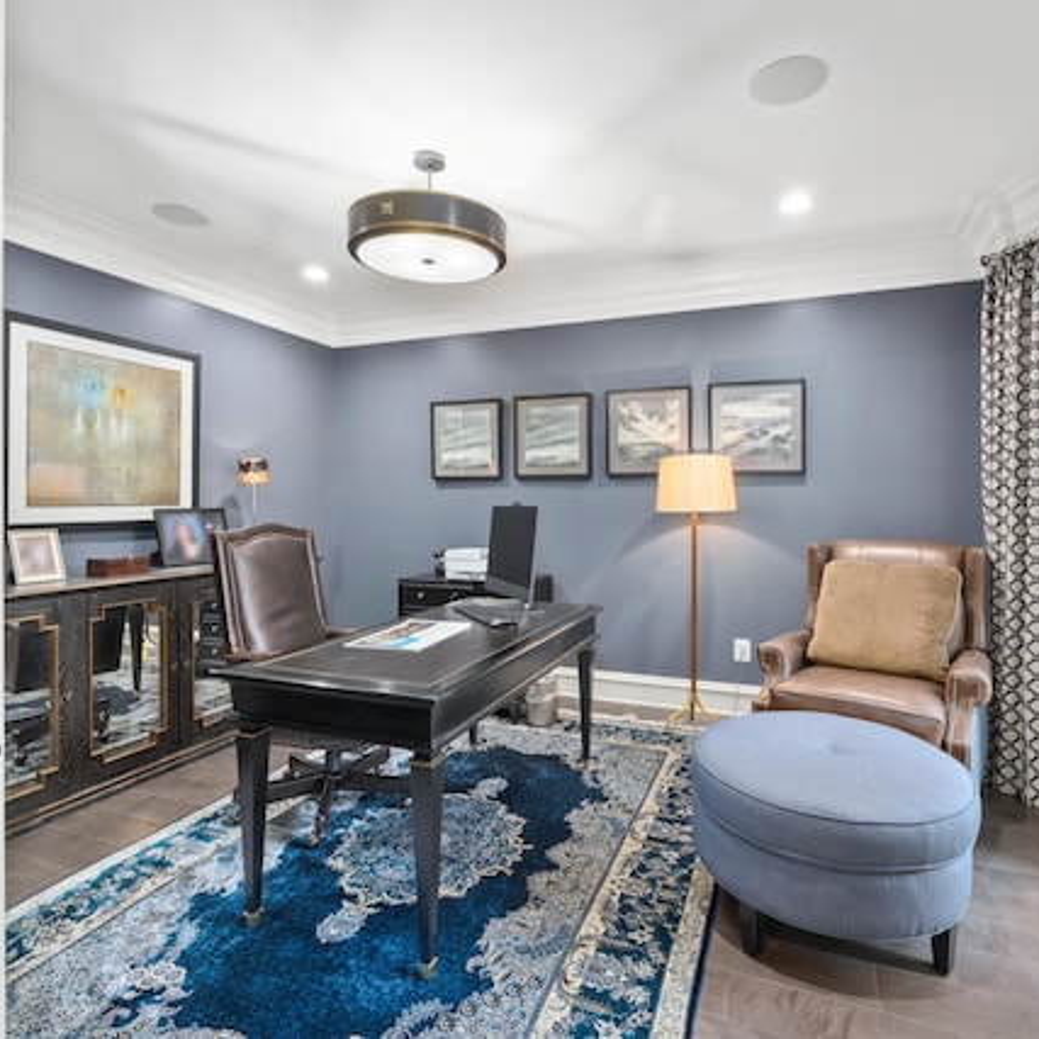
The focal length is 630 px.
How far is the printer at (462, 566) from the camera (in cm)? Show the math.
Edges: (436, 564), (488, 564)
Actual size ≈ 31.9 cm
Apparent size = 488 − 436 = 52 px
Distance from the camera = focal length × actual size ÷ apparent size = 630 × 31.9 ÷ 52 = 386.5 cm
